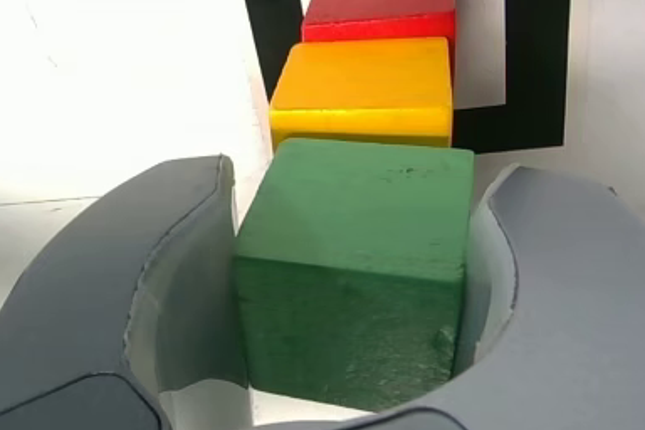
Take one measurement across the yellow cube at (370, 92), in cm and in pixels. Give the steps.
Physical size ~ 3.9 cm
Edges: (274, 93), (450, 92)
Apparent size = sqrt((450 - 274)**2 + (93 - 92)**2) = 176 px
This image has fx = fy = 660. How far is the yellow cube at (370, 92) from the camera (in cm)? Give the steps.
Distance = focal length * physical size / apparent size = 660 * 3.9 / 176 = 14.6 cm
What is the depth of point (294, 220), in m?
0.118
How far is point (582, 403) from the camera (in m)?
0.062
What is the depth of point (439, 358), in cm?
11.0
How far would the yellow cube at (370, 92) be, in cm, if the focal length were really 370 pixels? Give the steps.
Distance = focal length * physical size / apparent size = 370 * 3.9 / 176 = 8.2 cm
